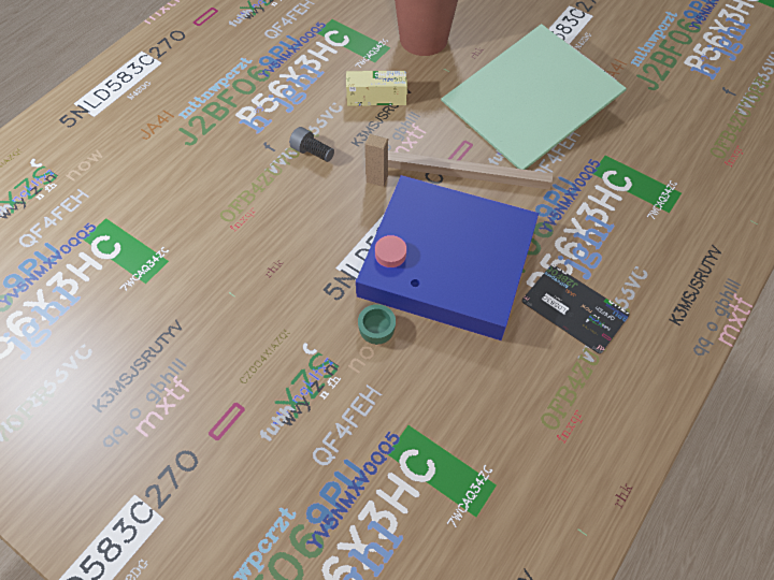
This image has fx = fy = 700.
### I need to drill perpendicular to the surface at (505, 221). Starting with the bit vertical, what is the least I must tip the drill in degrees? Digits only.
0

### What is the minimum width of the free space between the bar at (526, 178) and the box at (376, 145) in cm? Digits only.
1.0

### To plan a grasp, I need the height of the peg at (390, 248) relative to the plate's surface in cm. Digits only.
1.0

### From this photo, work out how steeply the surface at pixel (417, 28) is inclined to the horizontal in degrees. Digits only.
83

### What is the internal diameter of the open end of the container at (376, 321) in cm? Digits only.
2.5

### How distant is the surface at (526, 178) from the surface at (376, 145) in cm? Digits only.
15.9

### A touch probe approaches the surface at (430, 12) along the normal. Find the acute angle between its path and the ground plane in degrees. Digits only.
7

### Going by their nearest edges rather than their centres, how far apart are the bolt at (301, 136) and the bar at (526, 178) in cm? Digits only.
4.1

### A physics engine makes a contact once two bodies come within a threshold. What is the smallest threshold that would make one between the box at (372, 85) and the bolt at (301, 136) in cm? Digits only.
6.4

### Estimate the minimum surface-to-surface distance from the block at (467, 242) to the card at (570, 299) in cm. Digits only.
0.7

